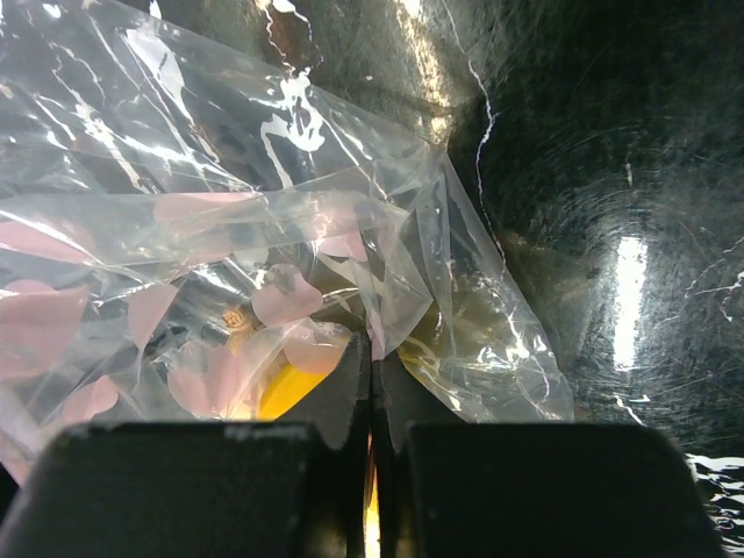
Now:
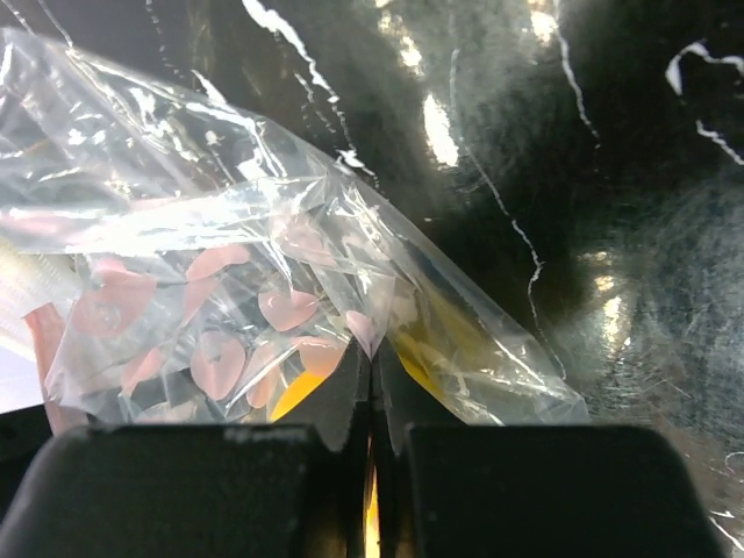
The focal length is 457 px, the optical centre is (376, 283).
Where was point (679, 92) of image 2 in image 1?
out of view
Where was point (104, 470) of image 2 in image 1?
on the gripper
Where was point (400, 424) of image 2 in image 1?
on the gripper
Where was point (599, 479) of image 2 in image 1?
on the gripper
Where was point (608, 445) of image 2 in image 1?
on the gripper
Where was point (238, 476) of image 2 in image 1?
on the gripper
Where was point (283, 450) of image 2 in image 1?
on the gripper
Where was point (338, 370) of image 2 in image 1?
on the gripper
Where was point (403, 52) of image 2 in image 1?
out of view
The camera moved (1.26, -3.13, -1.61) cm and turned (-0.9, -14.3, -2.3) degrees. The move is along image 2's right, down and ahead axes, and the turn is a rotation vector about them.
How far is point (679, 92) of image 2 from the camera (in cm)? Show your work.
Same point in image 1: out of view, so can't triangulate
Depth ≈ 6.3 cm
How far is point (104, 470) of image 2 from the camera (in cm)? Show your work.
Same point in image 1: it moves with the camera, so can't triangulate
Depth ≈ 3.1 cm
